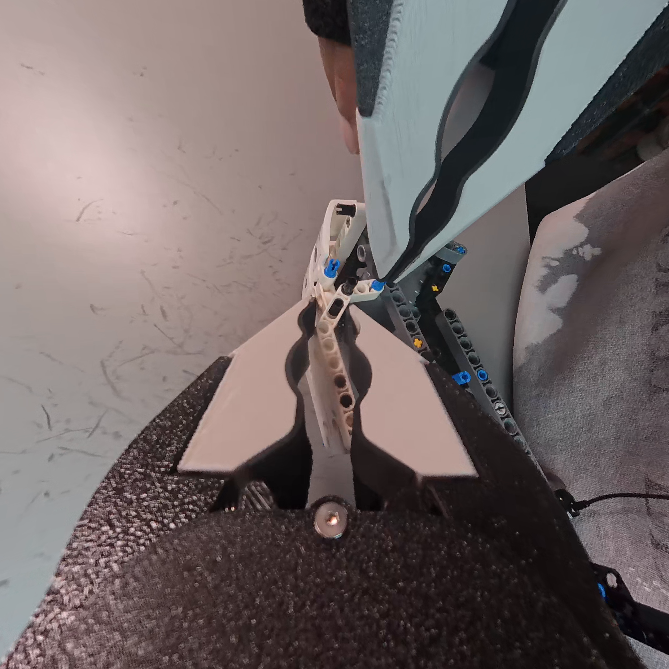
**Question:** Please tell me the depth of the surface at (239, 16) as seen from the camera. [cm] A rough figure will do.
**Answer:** About 24 cm from the camera.

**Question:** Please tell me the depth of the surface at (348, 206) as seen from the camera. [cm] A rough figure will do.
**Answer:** About 13 cm from the camera.

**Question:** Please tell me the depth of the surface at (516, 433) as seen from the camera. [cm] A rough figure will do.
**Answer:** About 13 cm from the camera.

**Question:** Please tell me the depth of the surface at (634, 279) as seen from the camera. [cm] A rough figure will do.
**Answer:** About 16 cm from the camera.

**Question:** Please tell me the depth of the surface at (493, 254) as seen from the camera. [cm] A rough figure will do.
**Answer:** About 23 cm from the camera.

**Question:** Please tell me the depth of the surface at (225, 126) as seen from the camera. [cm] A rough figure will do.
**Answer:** About 22 cm from the camera.

